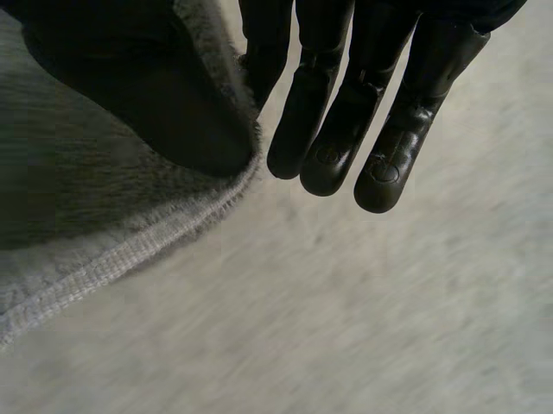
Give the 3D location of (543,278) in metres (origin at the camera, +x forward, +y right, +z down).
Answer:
(0.680, 0.545, 0.150)

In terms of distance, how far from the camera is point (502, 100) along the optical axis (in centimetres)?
68.7

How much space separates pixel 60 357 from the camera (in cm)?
47.7

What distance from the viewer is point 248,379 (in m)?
0.533

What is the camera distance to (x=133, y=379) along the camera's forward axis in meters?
0.495

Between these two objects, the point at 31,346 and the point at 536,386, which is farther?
the point at 536,386

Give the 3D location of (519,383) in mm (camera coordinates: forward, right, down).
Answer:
(647, 472, 344)

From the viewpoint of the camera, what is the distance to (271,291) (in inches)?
21.76

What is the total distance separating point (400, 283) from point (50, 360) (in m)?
0.563

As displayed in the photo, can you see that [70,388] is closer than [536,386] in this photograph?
Yes

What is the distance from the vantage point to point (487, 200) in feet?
2.172

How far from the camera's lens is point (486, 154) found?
2.196ft

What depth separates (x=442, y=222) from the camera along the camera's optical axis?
63.6 cm

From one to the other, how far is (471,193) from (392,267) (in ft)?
0.730

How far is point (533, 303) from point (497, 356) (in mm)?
134

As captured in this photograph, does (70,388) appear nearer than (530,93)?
Yes

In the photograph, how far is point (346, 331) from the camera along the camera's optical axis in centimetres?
57.7

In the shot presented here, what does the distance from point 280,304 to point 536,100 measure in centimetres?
67.7

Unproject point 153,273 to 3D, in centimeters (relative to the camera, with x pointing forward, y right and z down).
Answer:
(51.5, -18.2, 10.6)

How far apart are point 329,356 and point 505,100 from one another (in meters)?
0.616

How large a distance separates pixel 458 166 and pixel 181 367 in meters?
0.607
